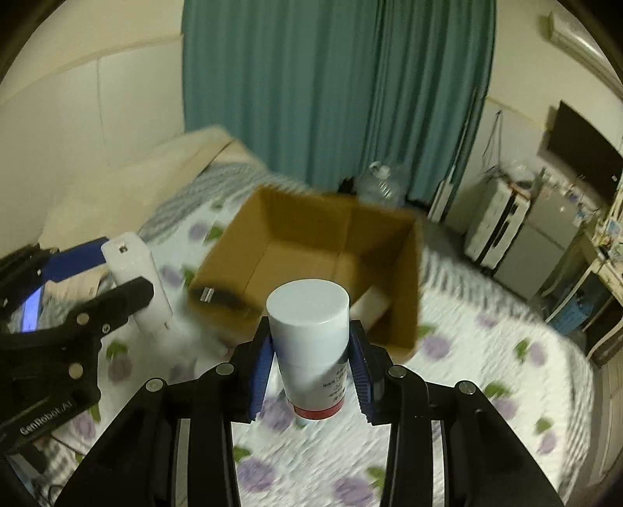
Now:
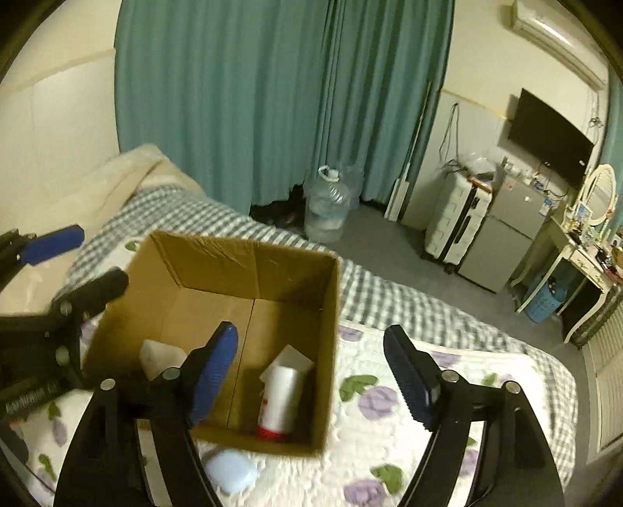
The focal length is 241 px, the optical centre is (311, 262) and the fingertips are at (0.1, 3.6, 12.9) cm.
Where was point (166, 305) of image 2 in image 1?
[259, 253]
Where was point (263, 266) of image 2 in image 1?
[354, 223]
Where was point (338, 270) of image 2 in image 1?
[417, 230]
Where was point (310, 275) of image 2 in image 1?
[392, 234]
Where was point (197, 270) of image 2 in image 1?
[296, 224]
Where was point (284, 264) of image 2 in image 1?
[375, 221]
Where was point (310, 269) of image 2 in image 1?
[393, 228]
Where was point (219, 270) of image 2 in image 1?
[317, 224]
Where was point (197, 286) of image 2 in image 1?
[289, 239]
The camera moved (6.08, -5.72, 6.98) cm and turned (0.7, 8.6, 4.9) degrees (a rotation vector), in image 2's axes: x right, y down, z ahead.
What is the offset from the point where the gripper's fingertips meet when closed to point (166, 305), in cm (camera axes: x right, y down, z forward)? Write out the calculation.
Same point in image 1: (259, 253)
Lens distortion: too large to triangulate
Depth ≈ 27.7 cm
Right of the camera ≈ -19.5 cm
Down from the camera ≈ 5.8 cm
From the fingertips = (right, down, depth) - fingertips = (-19.5, 5.8, 27.7) - (0.1, 3.6, 12.9) = (-19.6, 2.2, 14.8) cm
Would closing now pinch that exact spot? no
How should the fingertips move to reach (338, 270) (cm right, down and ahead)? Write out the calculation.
Same point in image 1: (417, 230)
Lens distortion: too large to triangulate
Depth ≈ 22.4 cm
Right of the camera = (x - centre x) × depth / focal length = (338 - 311) × 22.4 / 241 = 2.5 cm
Down from the camera = (y - centre y) × depth / focal length = (270 - 262) × 22.4 / 241 = 0.7 cm
From the fingertips = (right, down, depth) - fingertips = (2.5, 0.7, 22.4) - (0.1, 3.6, 12.9) = (2.4, -2.9, 9.5) cm
Would closing now pinch that exact spot? no
